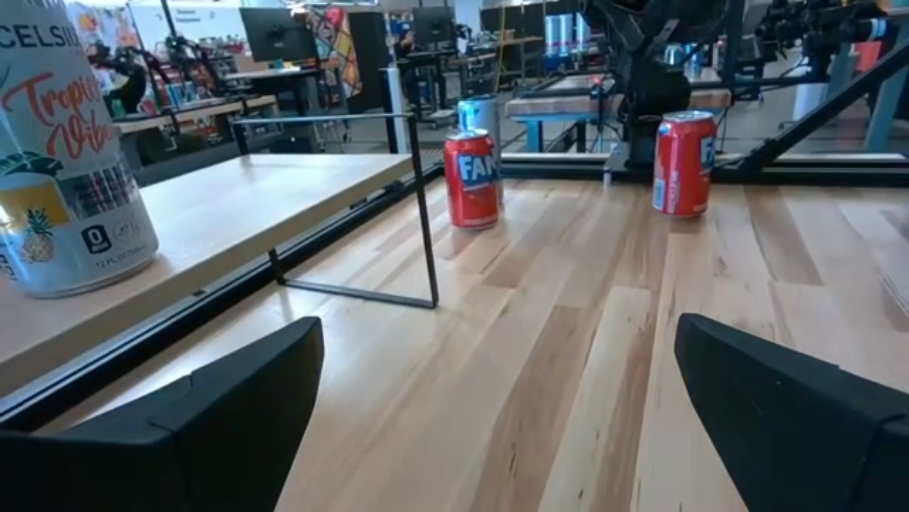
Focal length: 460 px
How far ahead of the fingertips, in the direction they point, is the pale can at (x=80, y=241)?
~3.1 in
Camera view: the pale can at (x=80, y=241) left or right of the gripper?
left
